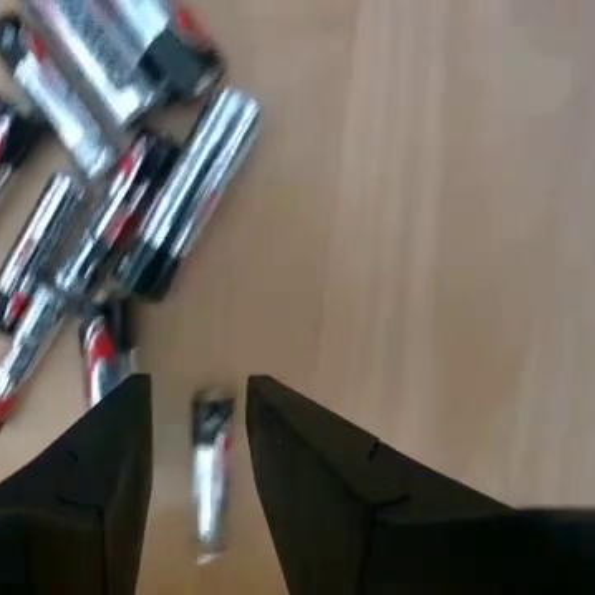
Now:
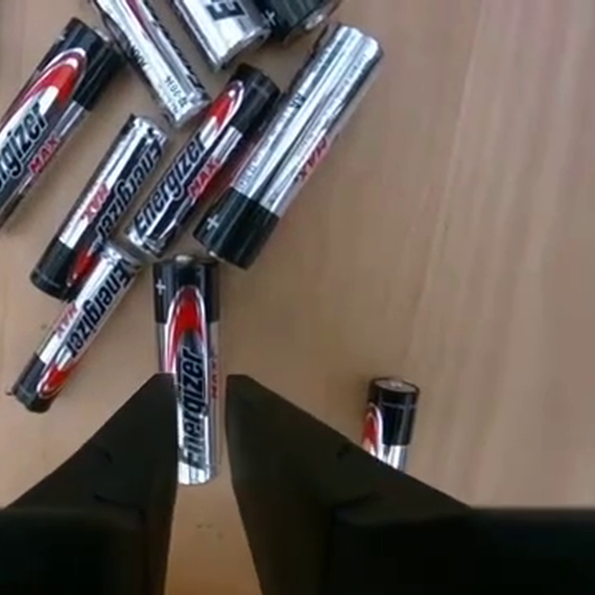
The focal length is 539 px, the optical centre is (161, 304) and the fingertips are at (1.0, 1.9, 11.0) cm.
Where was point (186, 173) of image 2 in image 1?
[101, 222]
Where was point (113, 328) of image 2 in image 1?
[50, 359]
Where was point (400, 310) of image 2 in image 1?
[304, 330]
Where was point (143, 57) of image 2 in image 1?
[58, 124]
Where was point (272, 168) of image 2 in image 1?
[174, 213]
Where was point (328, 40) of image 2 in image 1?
[213, 103]
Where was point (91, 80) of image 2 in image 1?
[16, 145]
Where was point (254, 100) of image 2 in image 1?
[154, 157]
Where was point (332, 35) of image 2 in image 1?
[216, 99]
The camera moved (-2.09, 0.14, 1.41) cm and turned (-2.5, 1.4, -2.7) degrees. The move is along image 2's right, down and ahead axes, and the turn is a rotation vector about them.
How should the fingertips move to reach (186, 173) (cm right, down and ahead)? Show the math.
Match in image 1: (101, 222)
Lens distortion: small
With the camera's turn undone = (101, 222) rotated by (2.5, -1.4, 2.7) degrees = (92, 194)
Shift in x = 92 − 186 = -94 px
Pixels from centre = 92 − 161 = -69 px
Depth = (focal length × move right − pixels from centre × move ahead) ÷ shift = (539 × (-2.09) − (-69) × 1.41) ÷ (-94) = (-1126.51 − (-97.29)) ÷ (-94) = -1029.22 ÷ (-94) = 10.9 cm
Right of the camera = (x − centre x) × depth ÷ focal length = (186 − 161) × 10.9 ÷ 539 = 0.5 cm
Down from the camera = (y − centre y) × depth ÷ focal length = (173 − 304) × 10.9 ÷ 539 = -2.6 cm
From the fingertips = (right, down, depth) − fingertips = (0.5, -2.6, 10.9) − (1.0, 1.9, 11.0) = (-0.5, -4.5, -0.1) cm
Would closing now pinch that exact spot? no
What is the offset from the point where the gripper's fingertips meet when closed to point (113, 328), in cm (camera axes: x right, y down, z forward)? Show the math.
Match in image 1: (50, 359)
Lens distortion: small
With the camera's turn undone = (50, 359) rotated by (2.5, -1.4, 2.7) degrees = (35, 330)
Shift in x = 35 − 113 = -78 px
Pixels from centre = 35 − 161 = -126 px
Depth = (focal length × move right − pixels from centre × move ahead) ÷ shift = (539 × (-2.09) − (-126) × 1.41) ÷ (-78) = (-1126.51 − (-177.66)) ÷ (-78) = -948.85 ÷ (-78) = 12.2 cm
Right of the camera = (x − centre x) × depth ÷ focal length = (113 − 161) × 12.2 ÷ 539 = -1.1 cm
Down from the camera = (y − centre y) × depth ÷ focal length = (328 − 304) × 12.2 ÷ 539 = 0.5 cm
From the fingertips = (right, down, depth) − fingertips = (-1.1, 0.5, 12.2) − (1.0, 1.9, 11.0) = (-2.1, -1.4, 1.2) cm
Would closing now pinch that exact spot? no
